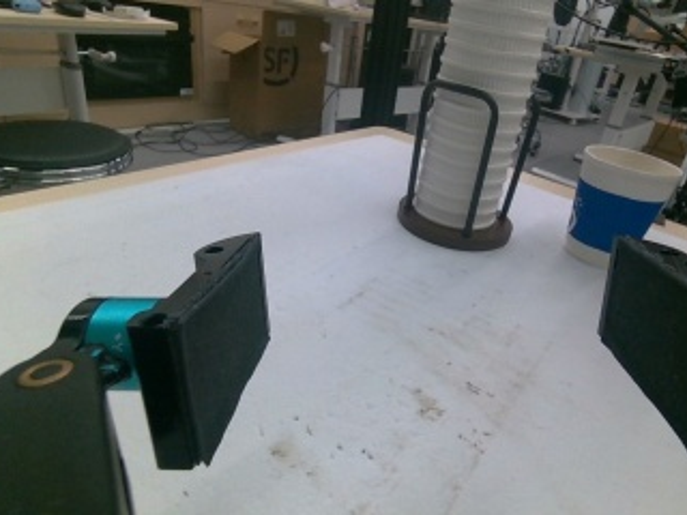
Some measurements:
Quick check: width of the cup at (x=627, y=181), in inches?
2.5 in

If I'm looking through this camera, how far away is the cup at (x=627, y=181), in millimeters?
366 mm

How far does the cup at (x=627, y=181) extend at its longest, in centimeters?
11.0 cm

